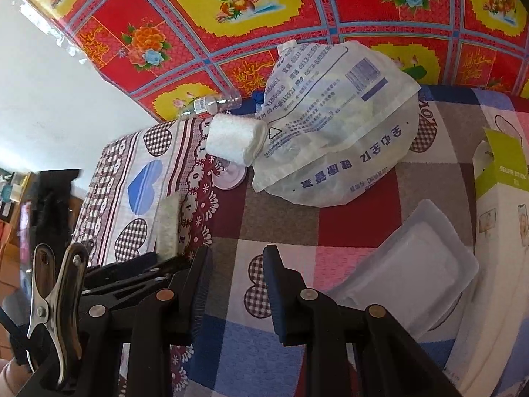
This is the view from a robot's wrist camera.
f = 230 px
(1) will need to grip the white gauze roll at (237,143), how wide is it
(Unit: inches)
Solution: 1.9
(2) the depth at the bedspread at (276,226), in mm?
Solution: 204
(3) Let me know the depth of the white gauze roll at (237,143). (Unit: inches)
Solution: 9.0
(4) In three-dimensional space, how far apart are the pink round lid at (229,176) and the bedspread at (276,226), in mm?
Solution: 78
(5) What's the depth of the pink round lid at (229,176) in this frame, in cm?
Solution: 24.8
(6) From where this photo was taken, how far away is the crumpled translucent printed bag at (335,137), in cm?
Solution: 19.1
